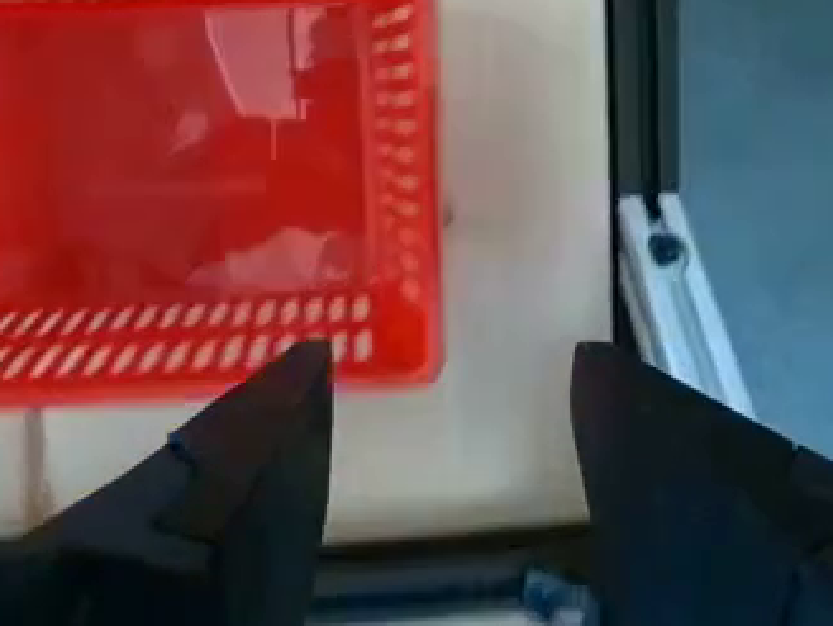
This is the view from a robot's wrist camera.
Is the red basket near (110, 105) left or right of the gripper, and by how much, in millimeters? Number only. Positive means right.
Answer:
-97
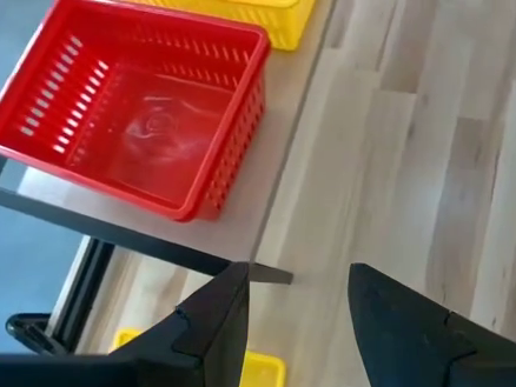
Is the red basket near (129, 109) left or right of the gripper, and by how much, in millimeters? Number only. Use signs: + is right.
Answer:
-117
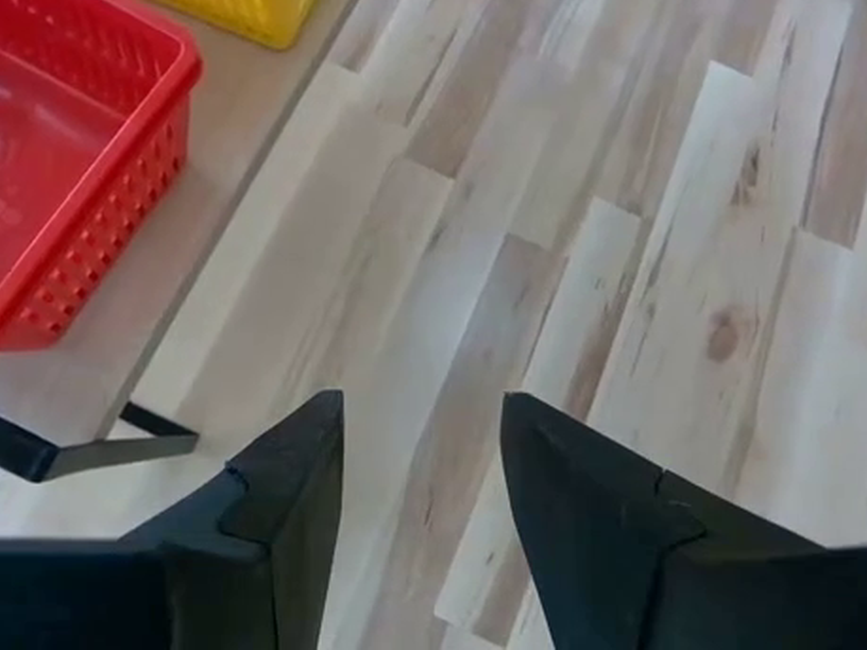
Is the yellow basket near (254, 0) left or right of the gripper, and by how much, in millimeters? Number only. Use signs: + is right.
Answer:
-57
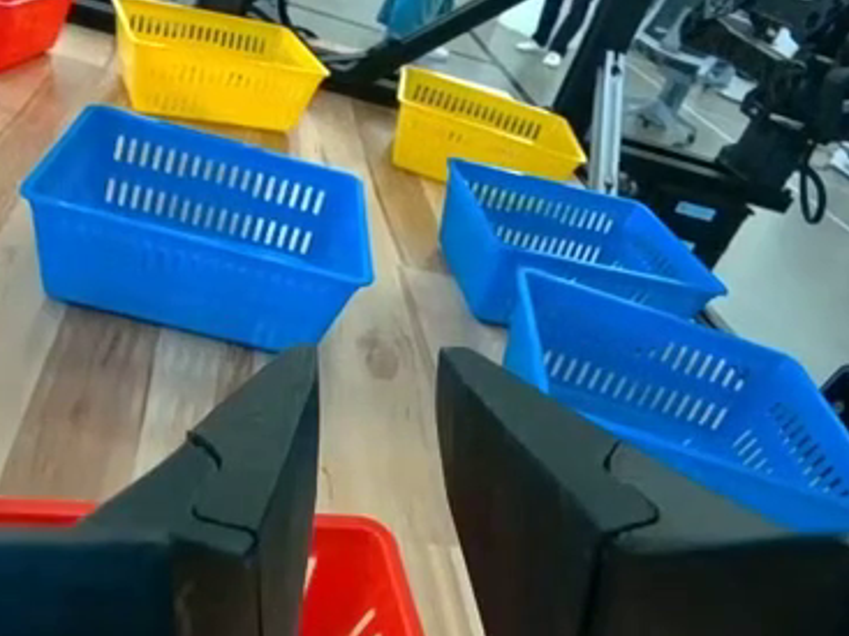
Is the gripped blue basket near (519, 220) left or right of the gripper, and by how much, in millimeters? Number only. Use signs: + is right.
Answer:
128
